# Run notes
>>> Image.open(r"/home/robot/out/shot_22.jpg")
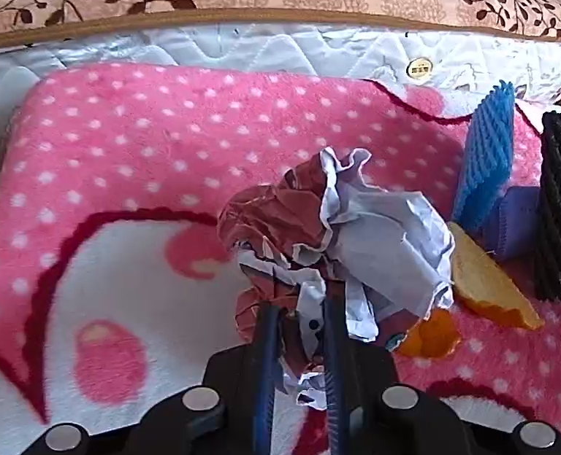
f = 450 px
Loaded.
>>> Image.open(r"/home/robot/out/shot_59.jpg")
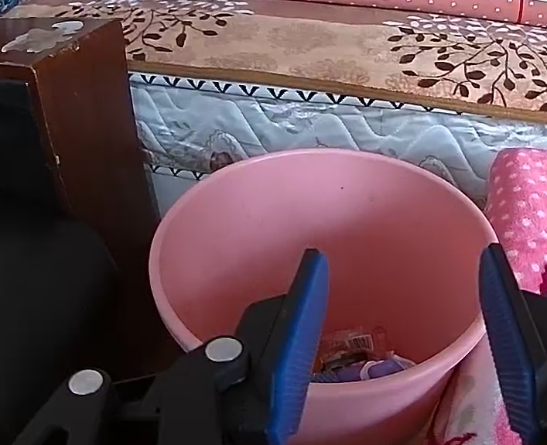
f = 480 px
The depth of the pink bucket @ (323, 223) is 0.406 m.
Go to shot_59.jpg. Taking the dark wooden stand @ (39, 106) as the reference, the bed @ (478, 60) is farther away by 0.094 m.
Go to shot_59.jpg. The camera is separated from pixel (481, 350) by 0.262 m.
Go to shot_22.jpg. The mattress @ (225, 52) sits 0.477 m from the camera.
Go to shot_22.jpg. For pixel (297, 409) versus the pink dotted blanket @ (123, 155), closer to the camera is pixel (297, 409).
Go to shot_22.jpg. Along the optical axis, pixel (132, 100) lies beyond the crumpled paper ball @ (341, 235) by 0.110 m.
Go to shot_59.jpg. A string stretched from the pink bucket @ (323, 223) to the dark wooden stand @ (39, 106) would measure 0.351 m.
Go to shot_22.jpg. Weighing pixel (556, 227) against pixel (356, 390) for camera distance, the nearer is pixel (356, 390).
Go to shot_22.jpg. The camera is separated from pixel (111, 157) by 0.218 m.
